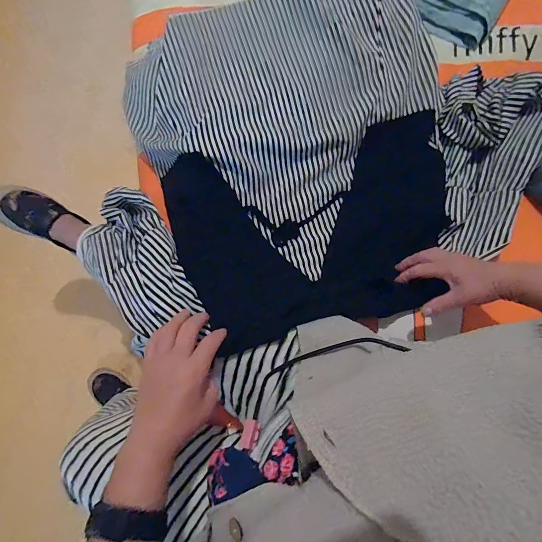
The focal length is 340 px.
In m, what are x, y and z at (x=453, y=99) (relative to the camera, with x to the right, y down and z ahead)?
(0.308, -0.290, 0.574)

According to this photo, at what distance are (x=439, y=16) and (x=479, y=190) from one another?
0.35 meters

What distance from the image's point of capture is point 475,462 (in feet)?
0.57

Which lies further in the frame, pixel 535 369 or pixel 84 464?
pixel 84 464

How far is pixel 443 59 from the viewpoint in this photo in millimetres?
666

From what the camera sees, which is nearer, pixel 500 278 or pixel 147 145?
pixel 500 278

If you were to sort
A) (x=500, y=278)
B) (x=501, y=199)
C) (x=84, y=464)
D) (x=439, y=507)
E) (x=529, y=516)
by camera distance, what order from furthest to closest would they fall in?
(x=501, y=199) → (x=84, y=464) → (x=500, y=278) → (x=439, y=507) → (x=529, y=516)

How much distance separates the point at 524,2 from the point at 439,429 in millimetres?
936

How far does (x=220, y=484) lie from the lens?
0.946 feet

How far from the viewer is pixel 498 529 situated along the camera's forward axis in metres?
0.15

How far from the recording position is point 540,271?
37.7 centimetres

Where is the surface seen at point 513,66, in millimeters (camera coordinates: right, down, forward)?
(449, -378, 628)

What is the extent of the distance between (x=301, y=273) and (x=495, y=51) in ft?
1.88

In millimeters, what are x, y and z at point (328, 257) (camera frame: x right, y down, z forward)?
(91, -22, 539)

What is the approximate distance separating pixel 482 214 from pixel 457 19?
380 millimetres

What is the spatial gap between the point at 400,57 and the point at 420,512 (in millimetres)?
631

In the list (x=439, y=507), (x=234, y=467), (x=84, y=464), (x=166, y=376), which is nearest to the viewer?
(x=439, y=507)

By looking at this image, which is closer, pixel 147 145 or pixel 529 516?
pixel 529 516

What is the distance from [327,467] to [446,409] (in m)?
0.08

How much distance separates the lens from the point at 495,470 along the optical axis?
167mm

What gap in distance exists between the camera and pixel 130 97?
582 mm

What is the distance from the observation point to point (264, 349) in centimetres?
42.8

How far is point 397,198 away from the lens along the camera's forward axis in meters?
0.57
